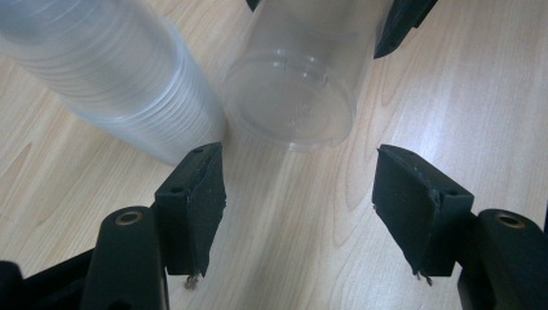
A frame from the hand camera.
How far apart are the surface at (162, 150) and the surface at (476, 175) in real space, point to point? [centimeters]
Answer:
Looks like 22.4 centimeters.
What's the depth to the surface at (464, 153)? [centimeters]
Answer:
The camera is 20.9 centimeters from the surface at (464, 153).
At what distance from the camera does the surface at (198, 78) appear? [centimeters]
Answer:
About 17.4 centimeters.
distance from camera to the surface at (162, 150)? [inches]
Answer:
Roughly 7.4 inches.
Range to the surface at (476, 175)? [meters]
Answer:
I'd say 0.203 meters.
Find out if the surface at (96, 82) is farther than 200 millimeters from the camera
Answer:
no
